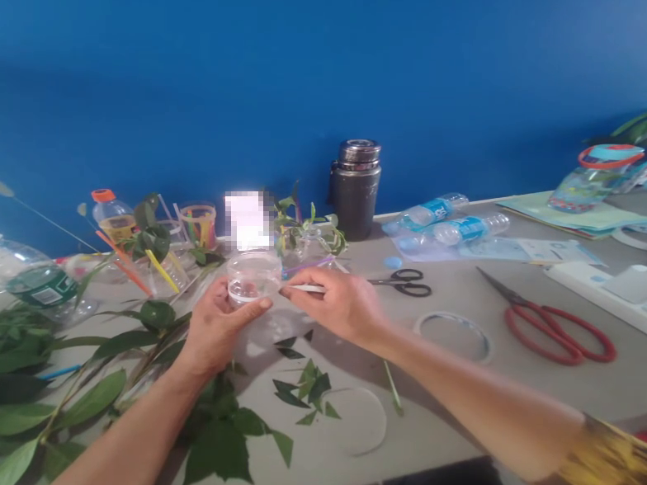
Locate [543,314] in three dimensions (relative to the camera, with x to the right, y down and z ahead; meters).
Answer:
(0.308, 0.132, 0.439)

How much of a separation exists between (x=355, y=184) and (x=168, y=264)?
368mm

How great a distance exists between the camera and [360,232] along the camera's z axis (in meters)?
0.582

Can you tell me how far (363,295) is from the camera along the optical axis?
0.289m

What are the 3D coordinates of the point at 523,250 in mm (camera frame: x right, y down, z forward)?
(378, 15, 570)

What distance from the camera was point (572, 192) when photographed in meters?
0.669

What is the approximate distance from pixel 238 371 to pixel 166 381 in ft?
0.350

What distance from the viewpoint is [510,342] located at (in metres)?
0.399

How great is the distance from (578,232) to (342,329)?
0.627 meters

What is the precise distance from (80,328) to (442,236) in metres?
0.687

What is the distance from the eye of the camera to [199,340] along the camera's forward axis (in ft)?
0.879

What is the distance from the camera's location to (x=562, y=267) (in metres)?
0.497

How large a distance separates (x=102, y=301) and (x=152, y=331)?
15.6 cm

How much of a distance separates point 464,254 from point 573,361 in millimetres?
243

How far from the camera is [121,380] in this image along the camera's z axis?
323mm

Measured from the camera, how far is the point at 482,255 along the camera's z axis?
1.837 ft

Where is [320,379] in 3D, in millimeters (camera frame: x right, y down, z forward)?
(-7, 218, 342)

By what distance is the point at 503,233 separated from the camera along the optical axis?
0.618 metres
